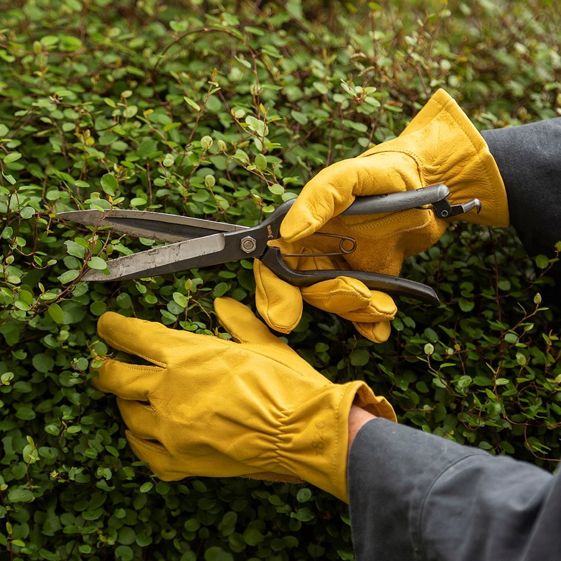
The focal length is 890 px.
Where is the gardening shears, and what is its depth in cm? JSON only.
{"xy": [253, 241], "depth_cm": 64.2}
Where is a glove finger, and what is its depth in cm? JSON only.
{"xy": [346, 189], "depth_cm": 62.8}
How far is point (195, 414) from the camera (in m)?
0.625
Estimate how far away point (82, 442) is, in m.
0.676
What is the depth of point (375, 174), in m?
0.638
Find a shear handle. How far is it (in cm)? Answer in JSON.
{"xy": [362, 276], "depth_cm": 65.0}
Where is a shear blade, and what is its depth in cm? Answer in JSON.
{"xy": [150, 224], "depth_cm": 66.0}
